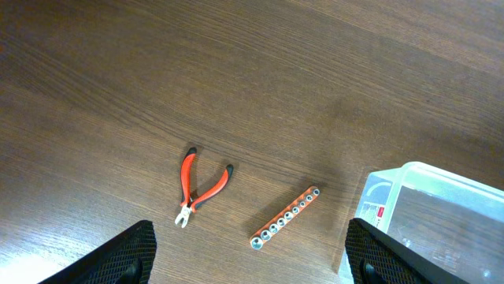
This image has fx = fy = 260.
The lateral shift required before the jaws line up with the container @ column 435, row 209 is 272 millimeters to the right.
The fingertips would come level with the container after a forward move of 225 millimeters.
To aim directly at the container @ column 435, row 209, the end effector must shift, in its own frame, down.
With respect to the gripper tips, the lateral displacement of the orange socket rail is 37 millimeters to the right.
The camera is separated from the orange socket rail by 362 millimeters.
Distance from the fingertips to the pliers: 282 millimeters.
